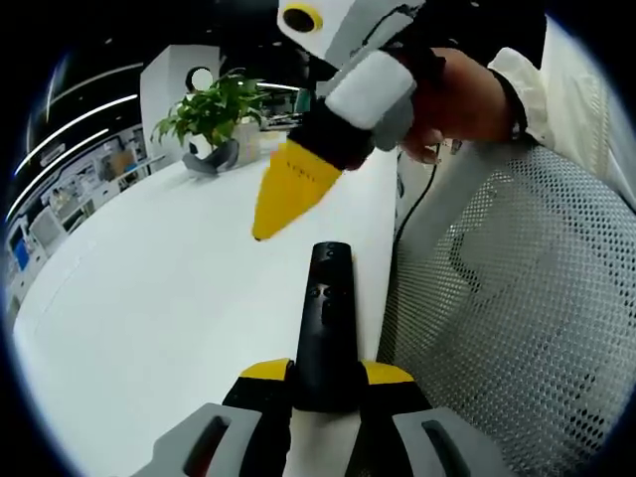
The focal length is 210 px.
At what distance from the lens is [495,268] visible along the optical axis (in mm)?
104

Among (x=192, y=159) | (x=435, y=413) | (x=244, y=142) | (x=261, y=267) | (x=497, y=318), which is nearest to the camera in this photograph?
(x=435, y=413)

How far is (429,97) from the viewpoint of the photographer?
0.276ft

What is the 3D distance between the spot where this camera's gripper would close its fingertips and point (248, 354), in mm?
57

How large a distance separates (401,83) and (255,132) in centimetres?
63.1

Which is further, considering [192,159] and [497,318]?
[192,159]

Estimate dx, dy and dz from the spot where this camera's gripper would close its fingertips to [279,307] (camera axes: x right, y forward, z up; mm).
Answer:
(-37, 38, 8)

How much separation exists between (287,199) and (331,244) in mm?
102

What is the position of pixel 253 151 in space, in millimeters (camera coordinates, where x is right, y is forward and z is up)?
(-229, 561, 319)

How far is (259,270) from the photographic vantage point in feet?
0.64

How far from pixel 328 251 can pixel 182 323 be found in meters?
0.14

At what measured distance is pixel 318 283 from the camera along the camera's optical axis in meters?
0.15

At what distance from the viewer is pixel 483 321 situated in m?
0.10

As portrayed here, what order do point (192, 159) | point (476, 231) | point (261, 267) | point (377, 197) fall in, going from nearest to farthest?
1. point (476, 231)
2. point (261, 267)
3. point (377, 197)
4. point (192, 159)

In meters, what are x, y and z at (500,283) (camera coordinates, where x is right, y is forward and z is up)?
(0.106, 0.097, -0.017)

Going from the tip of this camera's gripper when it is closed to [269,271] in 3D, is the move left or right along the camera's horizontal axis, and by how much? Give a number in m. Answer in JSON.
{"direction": "left", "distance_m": 0.054}

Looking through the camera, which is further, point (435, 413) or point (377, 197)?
point (377, 197)

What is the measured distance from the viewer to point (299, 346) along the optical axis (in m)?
0.12

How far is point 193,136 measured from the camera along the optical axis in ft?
1.57

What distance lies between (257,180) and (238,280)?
29.9cm

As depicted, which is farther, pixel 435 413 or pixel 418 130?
pixel 418 130

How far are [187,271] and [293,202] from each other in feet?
0.60

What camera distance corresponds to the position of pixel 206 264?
0.661 feet

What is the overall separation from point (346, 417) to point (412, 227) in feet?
0.63

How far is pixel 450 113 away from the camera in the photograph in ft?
0.29

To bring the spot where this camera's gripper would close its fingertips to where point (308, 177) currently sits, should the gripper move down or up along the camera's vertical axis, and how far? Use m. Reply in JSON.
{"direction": "up", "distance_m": 0.080}

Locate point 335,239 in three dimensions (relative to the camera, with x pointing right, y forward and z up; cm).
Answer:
(0.8, 23.5, 1.7)
